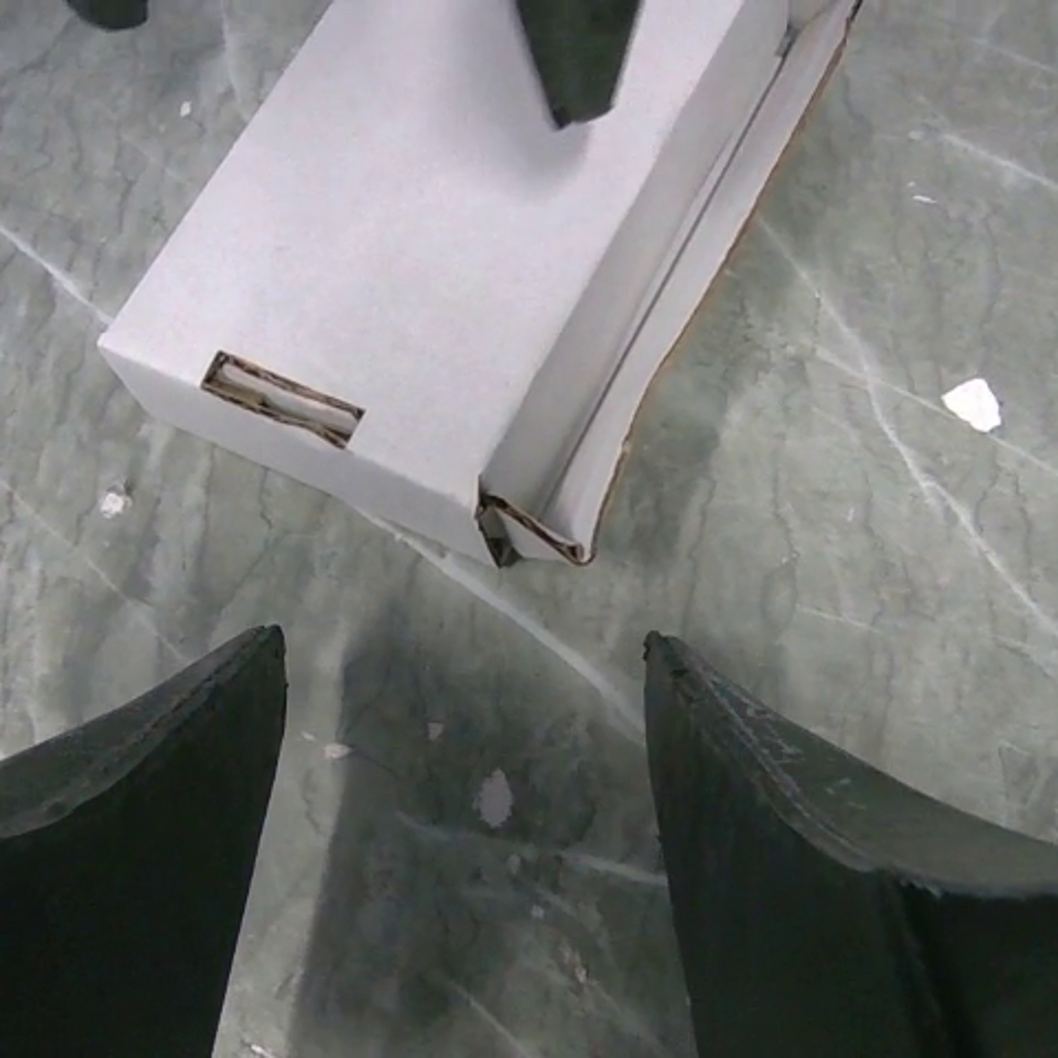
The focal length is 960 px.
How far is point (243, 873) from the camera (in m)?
0.124
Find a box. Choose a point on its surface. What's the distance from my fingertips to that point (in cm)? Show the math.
Where the fingertips would meet: at (461, 647), depth ~ 14.9 cm
Box: at (452, 265), depth ~ 15.9 cm
Forward = object depth - fingertip depth = 15.9 - 14.9 = 1.0 cm
Right of the fingertips ~ -0.2 cm
Down from the fingertips ~ -6.2 cm
Straight-line distance = sqrt(forward**2 + right**2 + down**2) = sqrt(1.0**2 + (-0.2)**2 + (-6.2)**2) = 6.3 cm
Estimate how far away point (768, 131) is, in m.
0.185
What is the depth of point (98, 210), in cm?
21.4
